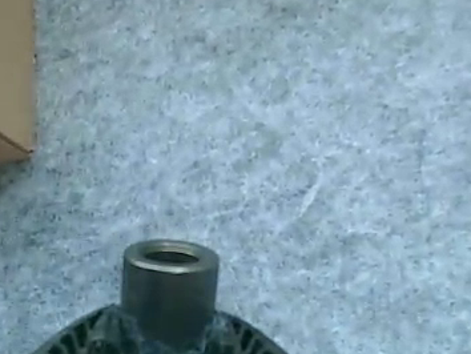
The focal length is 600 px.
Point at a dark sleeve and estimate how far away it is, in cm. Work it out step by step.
Location: (172, 289)
Edges: (121, 290), (214, 298)
Size in pixels = √((214 - 121)² + (298 - 290)²) = 93 px
Physical size ≈ 1.7 cm
Depth = focal length × physical size / size in pixels = 600 × 1.7 / 93 = 11.0 cm
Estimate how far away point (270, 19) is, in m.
0.20
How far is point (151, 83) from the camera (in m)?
0.20
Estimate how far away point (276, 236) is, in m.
0.17
